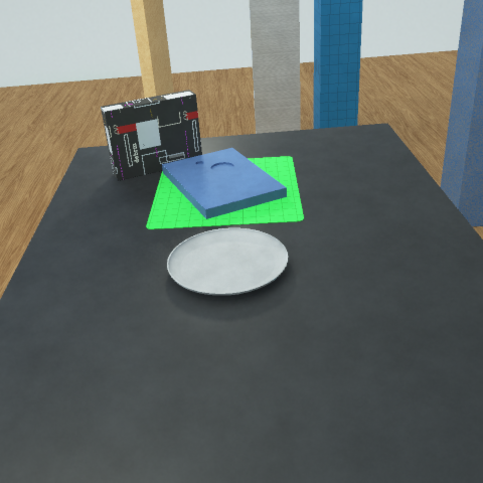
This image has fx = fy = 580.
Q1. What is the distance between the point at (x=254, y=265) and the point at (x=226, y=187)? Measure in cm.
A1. Around 22.7 cm.

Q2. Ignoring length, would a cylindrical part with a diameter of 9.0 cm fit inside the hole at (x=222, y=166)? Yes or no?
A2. No.

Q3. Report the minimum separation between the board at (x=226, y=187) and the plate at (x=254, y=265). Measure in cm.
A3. Around 5.9 cm.

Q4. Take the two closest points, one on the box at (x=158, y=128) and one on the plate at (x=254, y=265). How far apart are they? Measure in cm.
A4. Around 28.7 cm.

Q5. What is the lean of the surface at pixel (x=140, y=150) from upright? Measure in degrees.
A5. Around 0°.

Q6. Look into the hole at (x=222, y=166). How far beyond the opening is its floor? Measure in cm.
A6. Around 0.4 cm.

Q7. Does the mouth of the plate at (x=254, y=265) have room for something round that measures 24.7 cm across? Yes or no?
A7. No.

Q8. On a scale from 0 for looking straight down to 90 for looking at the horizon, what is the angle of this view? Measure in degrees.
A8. Around 59°.

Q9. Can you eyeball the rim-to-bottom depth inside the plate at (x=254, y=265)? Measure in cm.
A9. Around 1.0 cm.

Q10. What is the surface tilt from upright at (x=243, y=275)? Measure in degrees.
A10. Around 90°.

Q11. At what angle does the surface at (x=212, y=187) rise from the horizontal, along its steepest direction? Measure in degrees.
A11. Around 0°.

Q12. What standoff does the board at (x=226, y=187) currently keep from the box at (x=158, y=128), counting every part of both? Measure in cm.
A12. Around 0.9 cm.

